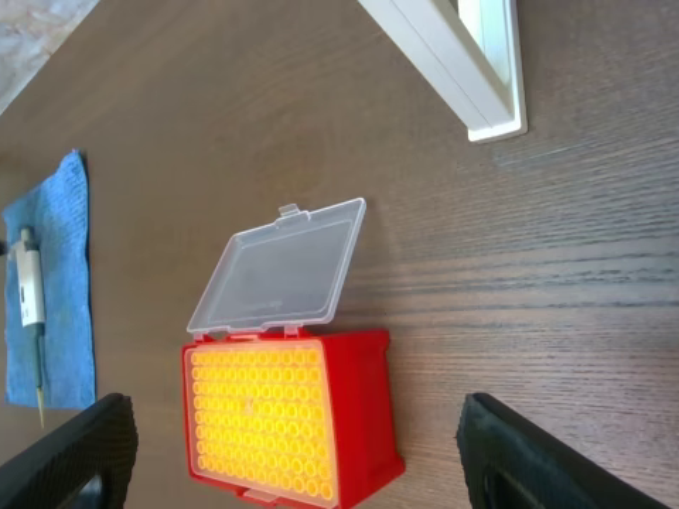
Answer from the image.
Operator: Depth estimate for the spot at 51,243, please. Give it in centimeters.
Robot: 58.2 cm
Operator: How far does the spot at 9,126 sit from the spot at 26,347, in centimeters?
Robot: 38.2 cm
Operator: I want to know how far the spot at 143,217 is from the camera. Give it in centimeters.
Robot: 44.8 cm
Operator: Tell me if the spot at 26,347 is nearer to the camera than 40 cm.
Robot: nope
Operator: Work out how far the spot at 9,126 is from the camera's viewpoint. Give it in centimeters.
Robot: 73.0 cm
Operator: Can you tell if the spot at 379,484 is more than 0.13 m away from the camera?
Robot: yep
